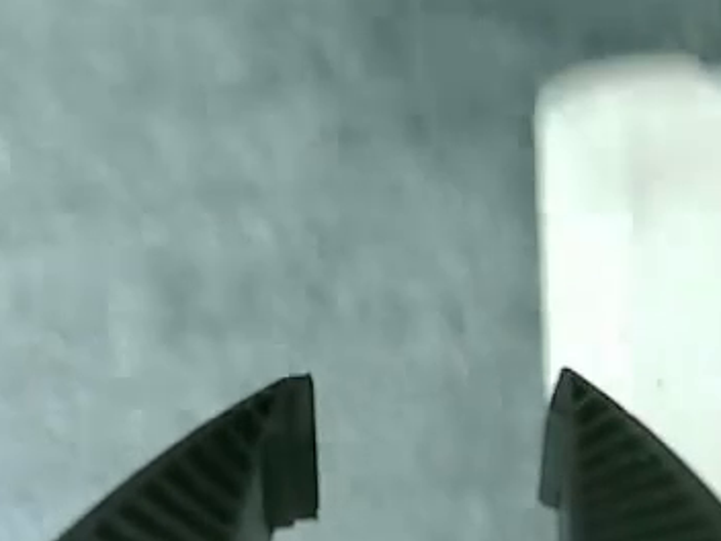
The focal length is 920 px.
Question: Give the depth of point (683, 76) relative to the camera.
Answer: 16.1 cm

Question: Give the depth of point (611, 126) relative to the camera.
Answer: 16.4 cm

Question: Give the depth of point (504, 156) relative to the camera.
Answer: 16.6 cm

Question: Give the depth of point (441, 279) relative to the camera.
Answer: 17.4 cm

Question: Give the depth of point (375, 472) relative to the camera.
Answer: 18.9 cm

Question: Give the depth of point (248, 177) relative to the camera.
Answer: 17.0 cm

